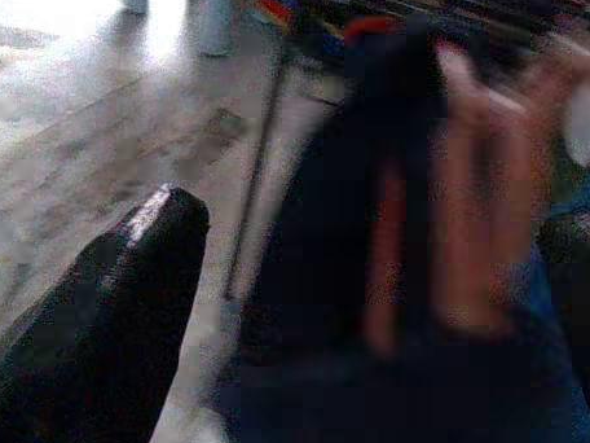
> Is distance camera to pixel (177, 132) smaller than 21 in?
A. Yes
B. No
B.
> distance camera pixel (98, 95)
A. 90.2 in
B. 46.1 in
B.
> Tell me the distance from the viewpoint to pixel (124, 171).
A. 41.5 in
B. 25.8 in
A.
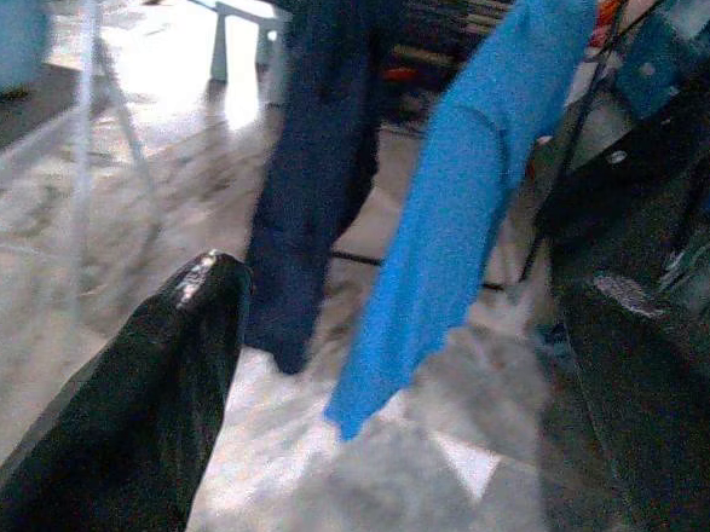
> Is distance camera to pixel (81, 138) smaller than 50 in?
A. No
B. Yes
B.
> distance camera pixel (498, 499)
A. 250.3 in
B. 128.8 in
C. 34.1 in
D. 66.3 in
C.
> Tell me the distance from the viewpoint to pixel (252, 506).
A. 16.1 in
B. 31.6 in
B.
